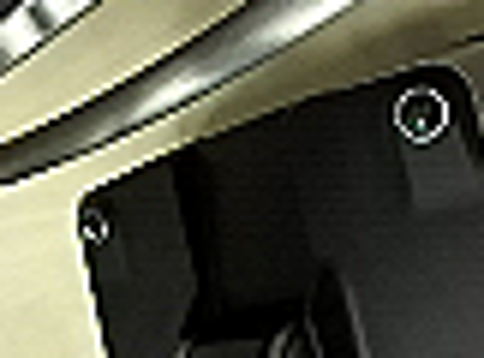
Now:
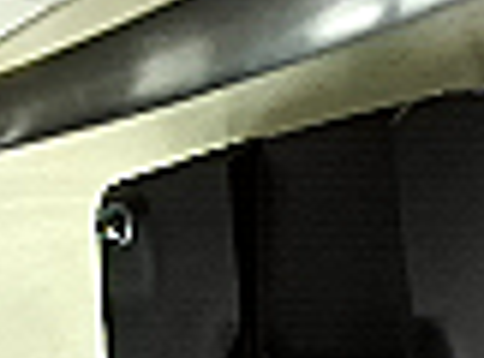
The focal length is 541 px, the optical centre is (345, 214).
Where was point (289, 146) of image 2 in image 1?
[219, 144]
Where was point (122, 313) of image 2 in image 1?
[108, 294]
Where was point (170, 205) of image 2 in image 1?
[130, 204]
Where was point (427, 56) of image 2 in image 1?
[327, 54]
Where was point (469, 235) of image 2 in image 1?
[340, 197]
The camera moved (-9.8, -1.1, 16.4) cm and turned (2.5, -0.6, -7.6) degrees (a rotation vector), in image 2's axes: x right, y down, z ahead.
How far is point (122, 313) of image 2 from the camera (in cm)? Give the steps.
Same point in image 1: (108, 294)
Lens distortion: small
Without the rotation = (108, 294) rotated by (-2.5, 0.6, 7.6) degrees = (103, 286)
Disparity in y = 286 - 313 = -27 px
Pixels from centre = 286 - 214 = 72 px
Depth = (focal length * move down - pixels from centre * move ahead) / disparity = (541 * (-1.1) - 72 * 16.4) / (-27) = (-595.1 - 1180.8) / (-27) = -1775.9 / (-27) = 65.8 cm
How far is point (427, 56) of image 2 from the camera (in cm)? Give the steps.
Same point in image 1: (327, 54)
Lens distortion: small
Without the rotation = (327, 54) rotated by (-2.5, 0.6, 7.6) degrees = (352, 79)
Disparity in x = 352 - 427 = -75 px
Pixels from centre = 352 - 345 = 7 px
Depth = (focal length * move right - pixels from centre * move ahead) / disparity = (541 * (-9.8) - 7 * 16.4) / (-75) = (-5301.8 - 114.8) / (-75) = -5416.6 / (-75) = 72.2 cm
